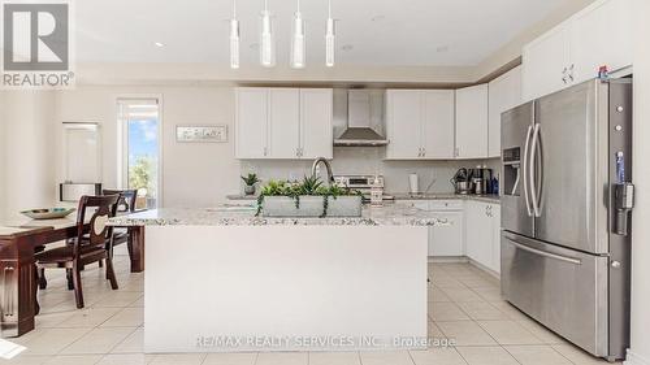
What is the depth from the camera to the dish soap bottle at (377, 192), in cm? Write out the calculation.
Edge pixels: (377, 175), (375, 205)
True size parallel to the image plane: about 23.7 cm
Size in the image = sqrt((377 - 375)^2 + (205 - 175)^2) = 30 px
Focal length: about 380 px
Distance = focal length * true size / size in the image = 380 * 23.7 / 30 = 300.2 cm
